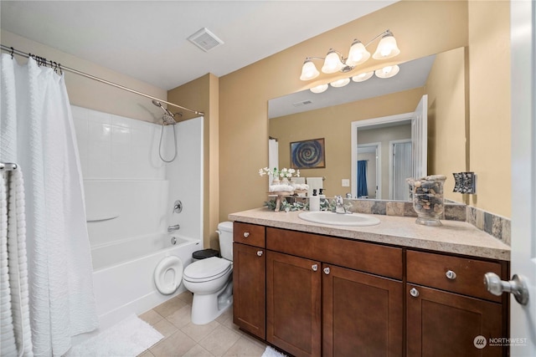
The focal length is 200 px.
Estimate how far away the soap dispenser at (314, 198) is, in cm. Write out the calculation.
Edge pixels: (314, 188), (314, 211)
Physical size ≈ 19.1 cm
Size in the image = 211 - 188 = 23 px
Depth = focal length * physical size / size in the image = 200 * 19.1 / 23 = 166.1 cm
